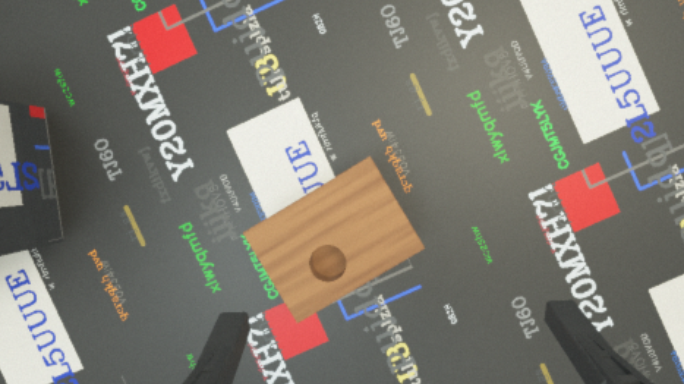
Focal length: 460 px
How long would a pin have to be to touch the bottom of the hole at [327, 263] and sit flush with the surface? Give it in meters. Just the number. 0.011
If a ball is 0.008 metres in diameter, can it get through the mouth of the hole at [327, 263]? Yes.
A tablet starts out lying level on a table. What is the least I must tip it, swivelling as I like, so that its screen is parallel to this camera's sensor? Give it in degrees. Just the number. 5
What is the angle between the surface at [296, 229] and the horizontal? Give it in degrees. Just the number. 0
